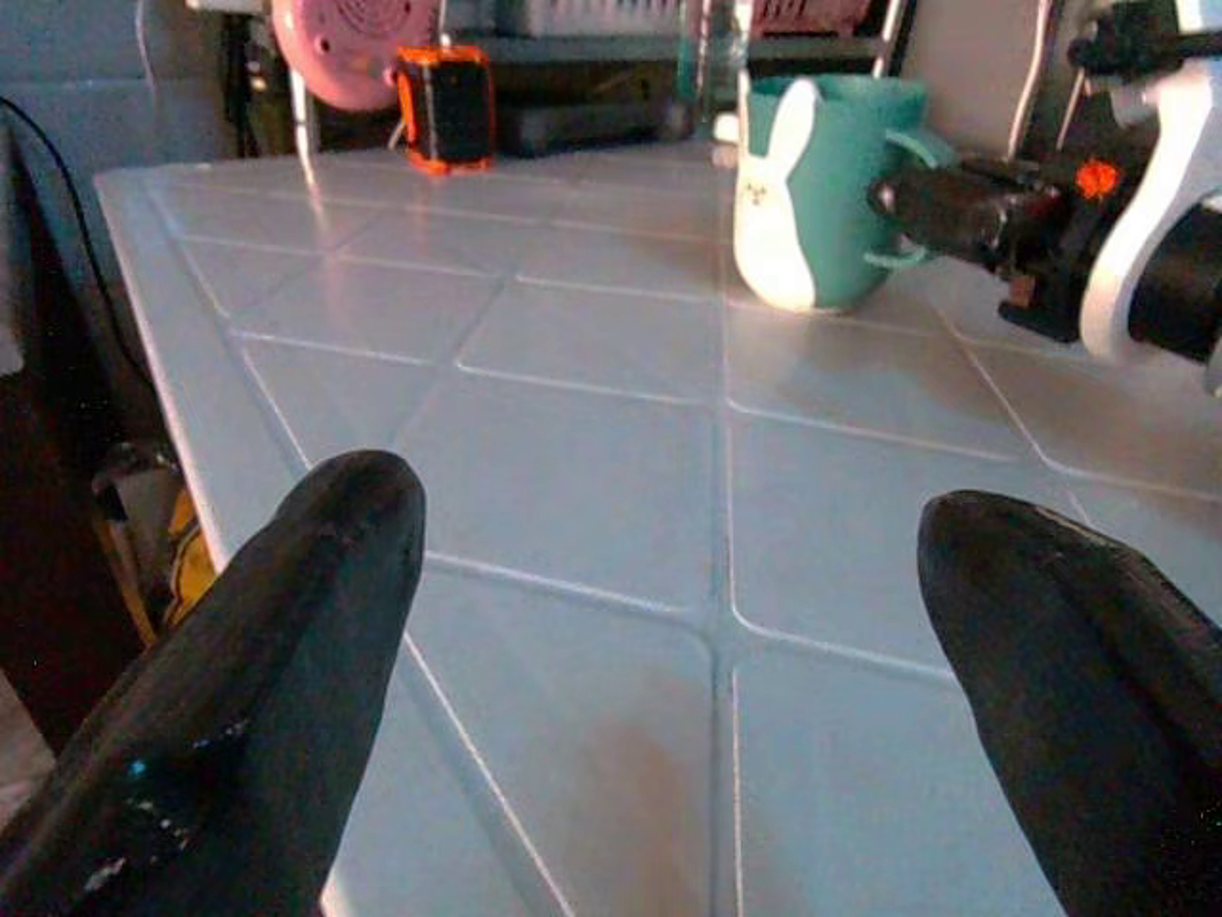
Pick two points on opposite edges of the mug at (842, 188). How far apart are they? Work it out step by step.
Actual span ≈ 10.3 cm
Edges: (842, 75), (842, 308)
Span in pixels = 308 − 75 = 233 px
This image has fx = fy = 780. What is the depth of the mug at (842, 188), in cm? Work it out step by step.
Depth = focal length × actual span / span in pixels = 780 × 10.3 / 233 = 34.5 cm
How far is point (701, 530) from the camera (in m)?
0.216
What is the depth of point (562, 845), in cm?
13.6
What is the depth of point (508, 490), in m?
0.230
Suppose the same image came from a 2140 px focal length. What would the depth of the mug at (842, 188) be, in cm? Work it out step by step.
Depth = focal length × actual span / span in pixels = 2140 × 10.3 / 233 = 94.6 cm
